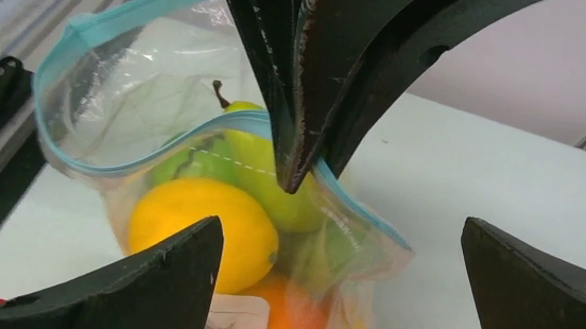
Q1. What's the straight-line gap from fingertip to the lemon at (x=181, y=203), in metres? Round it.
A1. 0.11 m

